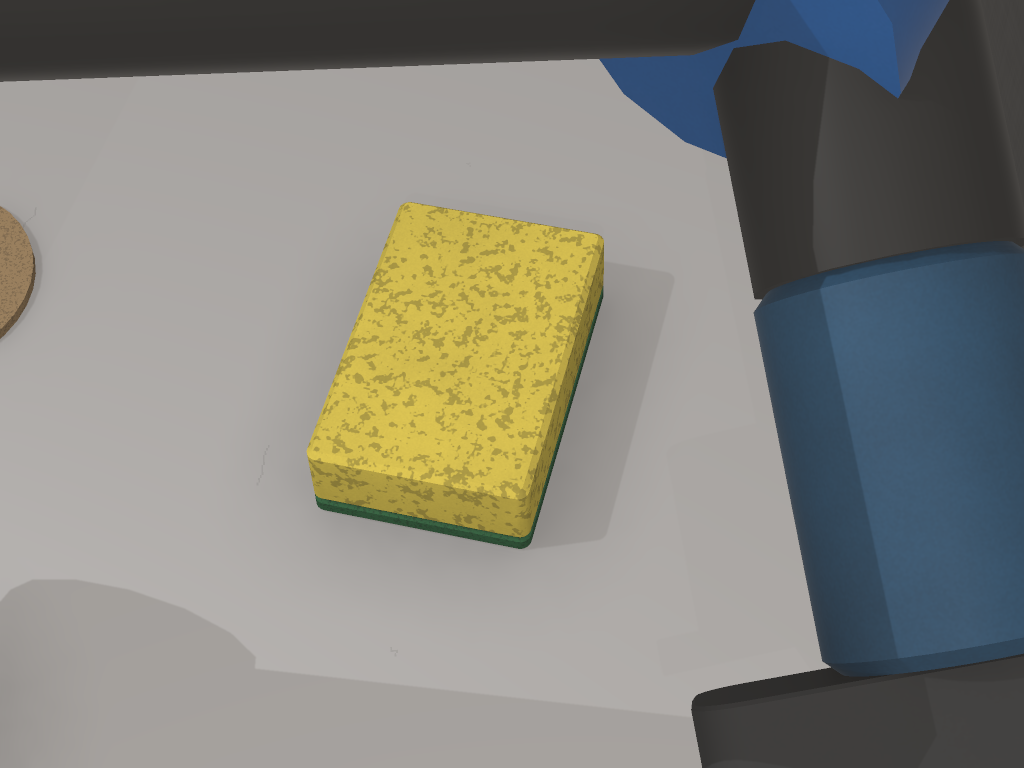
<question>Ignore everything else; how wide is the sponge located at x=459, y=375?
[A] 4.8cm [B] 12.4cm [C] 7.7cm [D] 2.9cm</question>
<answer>[C]</answer>
